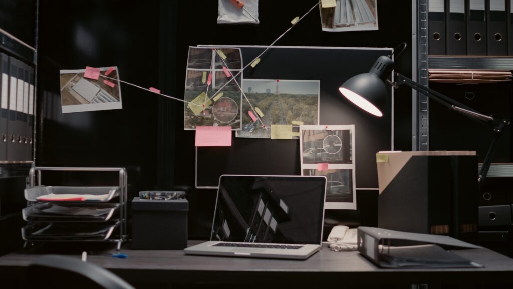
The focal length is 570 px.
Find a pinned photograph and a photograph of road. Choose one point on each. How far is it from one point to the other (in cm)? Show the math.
Pinned photograph: pixel (331, 161), depth ≈ 198.0 cm
Photograph of road: pixel (212, 84), depth ≈ 198.7 cm
Difference across the image ≈ 49.4 cm
Depth difference = 198.7 - 198.0 = 0.7 cm
Distance = sqrt(difference across the image^2 + depth difference^2) = sqrt(49.4^2 + 0.7^2) = 49.4 cm
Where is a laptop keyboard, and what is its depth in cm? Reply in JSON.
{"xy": [258, 245], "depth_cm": 176.9}
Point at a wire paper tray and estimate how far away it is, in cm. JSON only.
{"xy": [67, 232], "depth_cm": 176.1}
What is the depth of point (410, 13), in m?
2.009
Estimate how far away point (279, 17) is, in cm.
200.7
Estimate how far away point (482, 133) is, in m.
1.927
